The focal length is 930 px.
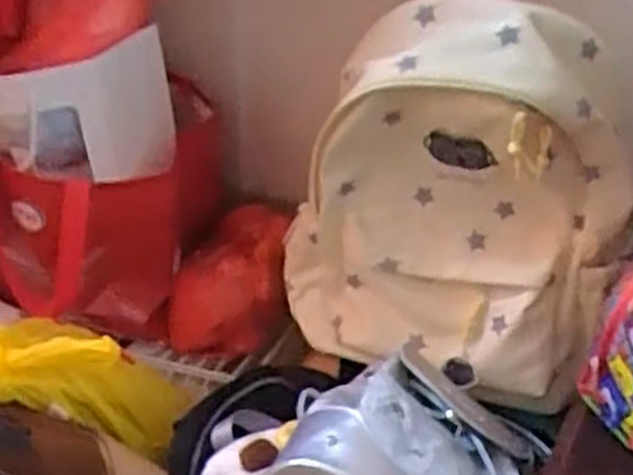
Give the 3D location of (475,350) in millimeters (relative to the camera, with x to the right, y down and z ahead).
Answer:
(152, 108, 885)

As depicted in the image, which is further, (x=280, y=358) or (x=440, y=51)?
(x=280, y=358)

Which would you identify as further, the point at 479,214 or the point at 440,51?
the point at 479,214

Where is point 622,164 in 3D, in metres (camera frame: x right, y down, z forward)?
(0.272, -0.065, 0.823)

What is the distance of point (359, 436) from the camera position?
725 millimetres

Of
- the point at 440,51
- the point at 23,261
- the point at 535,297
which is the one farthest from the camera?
the point at 23,261

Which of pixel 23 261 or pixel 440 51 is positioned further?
pixel 23 261

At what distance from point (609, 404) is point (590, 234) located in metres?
0.167

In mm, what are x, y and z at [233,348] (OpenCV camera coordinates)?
(-88, 118, 1001)

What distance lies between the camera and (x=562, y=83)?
31.62 inches

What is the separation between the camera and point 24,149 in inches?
34.96

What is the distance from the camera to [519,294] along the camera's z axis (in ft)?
2.849

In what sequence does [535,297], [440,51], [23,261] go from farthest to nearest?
1. [23,261]
2. [535,297]
3. [440,51]

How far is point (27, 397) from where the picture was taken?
81.7cm

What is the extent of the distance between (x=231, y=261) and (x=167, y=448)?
0.203 m

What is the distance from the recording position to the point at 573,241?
0.866 meters

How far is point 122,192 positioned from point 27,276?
0.544ft

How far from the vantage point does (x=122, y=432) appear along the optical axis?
0.856 meters

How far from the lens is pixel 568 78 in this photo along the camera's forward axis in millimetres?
806

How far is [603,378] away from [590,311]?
9.5cm

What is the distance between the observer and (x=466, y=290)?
880mm

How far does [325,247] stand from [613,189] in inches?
10.80

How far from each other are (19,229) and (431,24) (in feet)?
1.480
